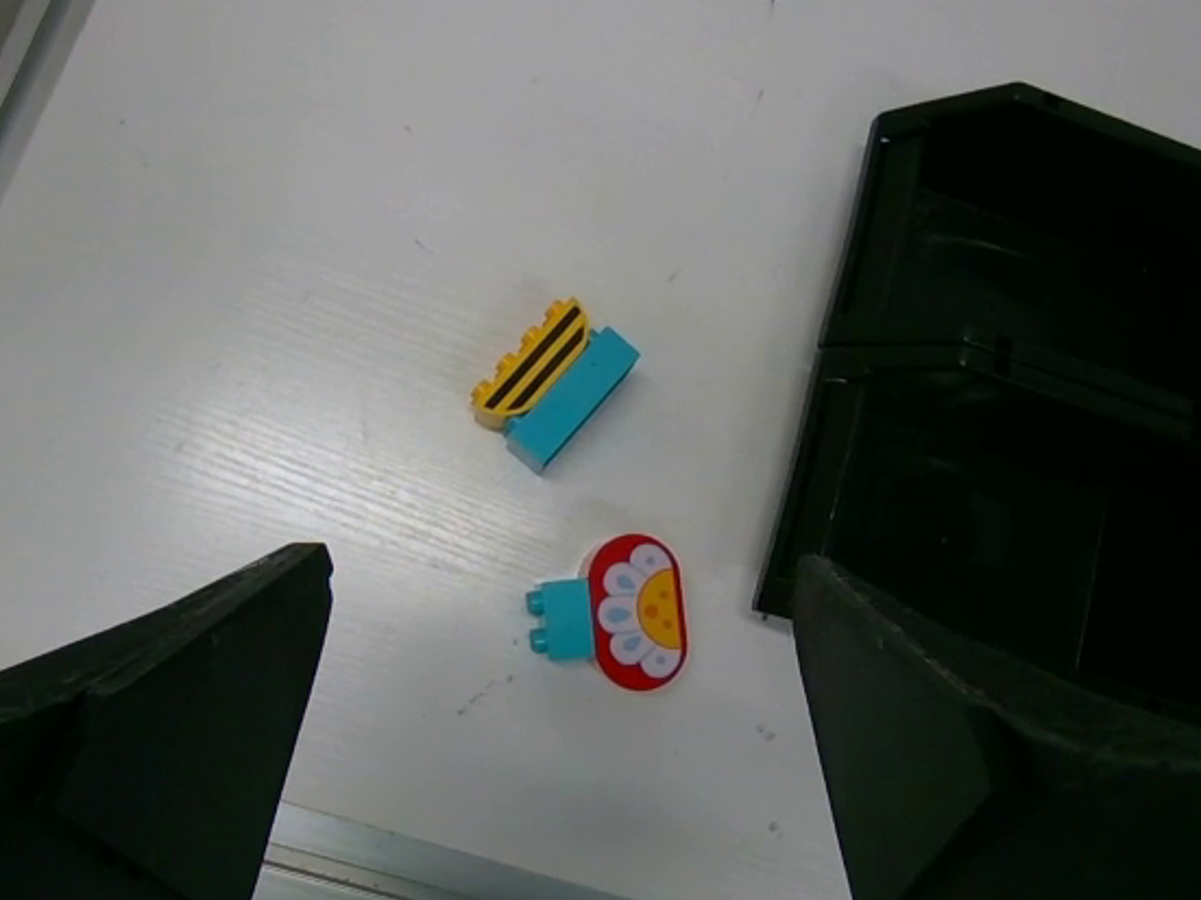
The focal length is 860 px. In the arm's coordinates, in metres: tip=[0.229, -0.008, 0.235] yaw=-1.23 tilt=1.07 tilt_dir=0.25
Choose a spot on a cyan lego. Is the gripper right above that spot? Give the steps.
Cyan lego: pixel (539, 434)
Going straight down, the gripper lands at: (492, 604)
Error right in the picture ≈ 0.016 m
Error up in the picture ≈ 0.069 m
Picture right, in the arm's axes = (cos(yaw), sin(yaw)) = (cos(-1.23), sin(-1.23)) = (0.334, -0.942)
Picture up, in the arm's axes = (-sin(yaw), cos(yaw)) = (0.942, 0.334)
Move = error right · picture right + error up · picture up = 0.016 · (0.334, -0.942) + 0.069 · (0.942, 0.334) = (0.070, 0.008) m
New position = tip + move = (0.229, -0.008) + (0.070, 0.008) = (0.299, 0.000) m
Length of the move = √(0.070² + 0.008²) = 0.070 m
Lined up (within 0.02 m)? 0.070 ≥ 0.02, so no
